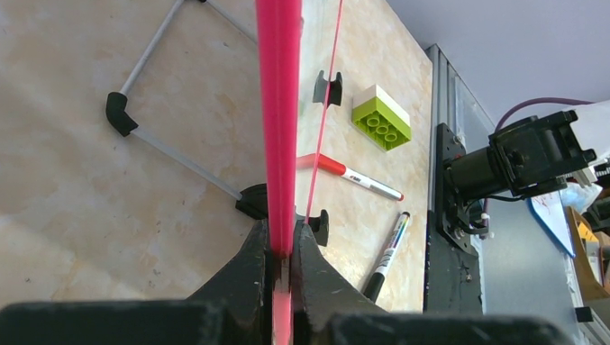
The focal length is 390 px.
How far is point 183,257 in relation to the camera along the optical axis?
8.96 inches

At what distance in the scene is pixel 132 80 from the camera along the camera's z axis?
243 millimetres

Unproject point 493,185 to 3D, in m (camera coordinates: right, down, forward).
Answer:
(0.230, 0.016, 0.491)

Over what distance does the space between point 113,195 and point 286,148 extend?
0.163 metres

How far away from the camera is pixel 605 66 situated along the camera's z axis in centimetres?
70.7

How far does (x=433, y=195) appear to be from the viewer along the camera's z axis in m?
0.502

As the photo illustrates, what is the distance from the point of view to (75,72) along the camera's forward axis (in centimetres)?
21.8

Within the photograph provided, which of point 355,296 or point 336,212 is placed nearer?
point 355,296

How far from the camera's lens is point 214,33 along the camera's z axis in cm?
31.6

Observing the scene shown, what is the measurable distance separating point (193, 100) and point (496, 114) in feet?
2.393

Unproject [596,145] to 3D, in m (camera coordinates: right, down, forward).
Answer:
(0.308, -0.028, 0.428)

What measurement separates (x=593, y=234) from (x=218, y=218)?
3586 millimetres

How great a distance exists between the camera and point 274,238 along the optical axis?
11.1cm

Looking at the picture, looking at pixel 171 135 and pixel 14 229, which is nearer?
pixel 14 229

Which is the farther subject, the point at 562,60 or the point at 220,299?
the point at 562,60

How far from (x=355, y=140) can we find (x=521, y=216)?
0.495 meters

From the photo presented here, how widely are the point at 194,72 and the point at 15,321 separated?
27.4 cm

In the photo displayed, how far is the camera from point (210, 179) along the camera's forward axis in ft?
0.855

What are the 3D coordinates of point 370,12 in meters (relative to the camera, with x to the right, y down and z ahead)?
(0.094, -0.233, 0.577)

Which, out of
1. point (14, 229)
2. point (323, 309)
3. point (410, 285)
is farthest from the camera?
point (410, 285)

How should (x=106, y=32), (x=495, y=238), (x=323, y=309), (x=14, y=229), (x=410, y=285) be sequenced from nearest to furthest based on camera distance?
(x=323, y=309), (x=14, y=229), (x=106, y=32), (x=410, y=285), (x=495, y=238)

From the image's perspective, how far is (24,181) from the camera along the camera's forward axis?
18.0 cm

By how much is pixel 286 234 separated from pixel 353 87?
14.54 inches
